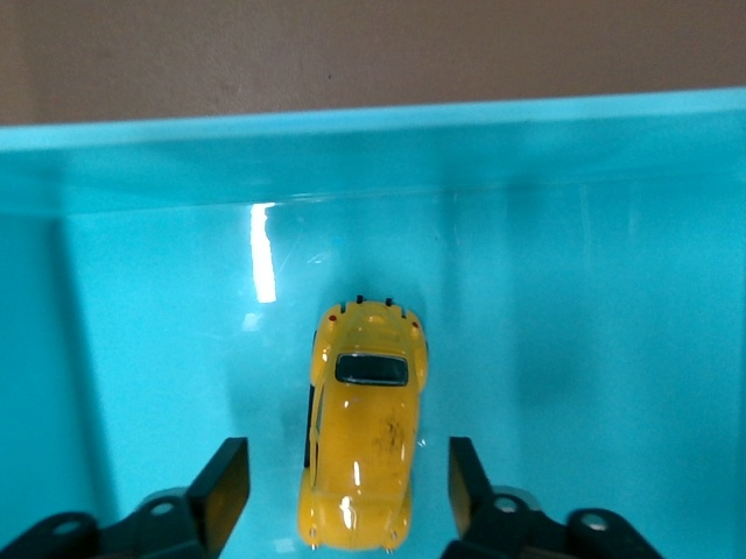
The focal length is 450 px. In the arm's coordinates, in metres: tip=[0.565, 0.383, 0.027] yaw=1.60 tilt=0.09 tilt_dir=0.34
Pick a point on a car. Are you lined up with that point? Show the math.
Car: at (360, 425)
Where the gripper would land: (348, 455)
Offset right in the image ≈ 0.004 m
Offset up in the image ≈ 0.017 m
Image right, in the arm's axes = (cos(yaw), sin(yaw)) = (cos(1.60), sin(1.60)) = (-0.029, 1.000)
Image up, in the arm's axes = (-sin(yaw), cos(yaw)) = (-1.000, -0.029)
Move = offset right * image right + offset up * image up = 0.004 * (-0.029, 1.000) + 0.017 * (-1.000, -0.029) = (-0.017, 0.004) m
Target = tip + move = (0.565, 0.383) + (-0.017, 0.004) = (0.548, 0.387) m
Distance to move = sqrt((-0.017)^2 + 0.004^2) = 0.017 m
Lined up (within 0.02 m)? 0.017 < 0.02, so yes
